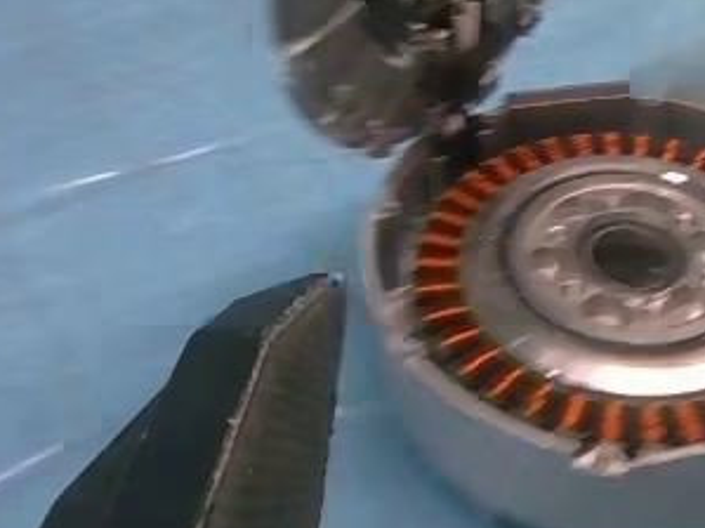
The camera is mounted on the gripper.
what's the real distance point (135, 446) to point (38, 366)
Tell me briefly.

4.4 in or so.

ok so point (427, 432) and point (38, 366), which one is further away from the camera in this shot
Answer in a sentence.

Point (38, 366) is deeper.

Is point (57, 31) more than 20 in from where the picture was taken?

Nope.

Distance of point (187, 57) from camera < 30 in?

Yep.

